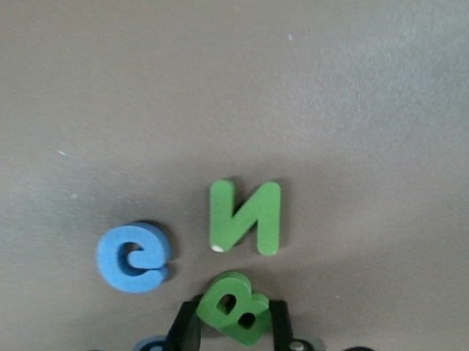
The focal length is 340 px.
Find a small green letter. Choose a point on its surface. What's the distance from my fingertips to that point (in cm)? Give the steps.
Where the fingertips would meet: at (234, 318), depth ≈ 16.4 cm
Small green letter: at (261, 209), depth ≈ 14.2 cm
Ahead = object depth - fingertip depth = 14.2 - 16.4 = -2.2 cm
Right of the fingertips ≈ 1.3 cm
Down from the fingertips ≈ -5.4 cm
Straight-line distance = sqrt(ahead^2 + right^2 + down^2) = sqrt((-2.2)^2 + 1.3^2 + (-5.4)^2) = 6.0 cm
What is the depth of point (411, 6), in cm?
13.5
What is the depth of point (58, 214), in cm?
15.9
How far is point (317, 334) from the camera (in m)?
0.155
